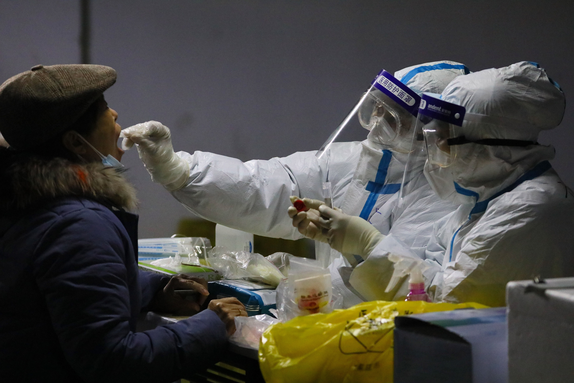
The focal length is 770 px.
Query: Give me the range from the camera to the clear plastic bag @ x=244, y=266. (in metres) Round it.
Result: 2.0 m.
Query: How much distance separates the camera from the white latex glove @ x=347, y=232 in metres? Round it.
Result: 1.7 m.
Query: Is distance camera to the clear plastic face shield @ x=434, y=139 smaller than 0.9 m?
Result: No.
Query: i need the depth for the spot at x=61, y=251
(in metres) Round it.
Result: 1.4 m.
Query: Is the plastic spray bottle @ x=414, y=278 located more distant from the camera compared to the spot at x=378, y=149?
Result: No.
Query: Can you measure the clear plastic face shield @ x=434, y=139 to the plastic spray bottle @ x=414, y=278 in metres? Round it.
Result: 0.3 m.
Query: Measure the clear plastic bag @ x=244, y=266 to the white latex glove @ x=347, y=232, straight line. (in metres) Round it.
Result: 0.4 m.
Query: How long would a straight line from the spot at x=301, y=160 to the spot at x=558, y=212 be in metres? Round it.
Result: 0.8 m.
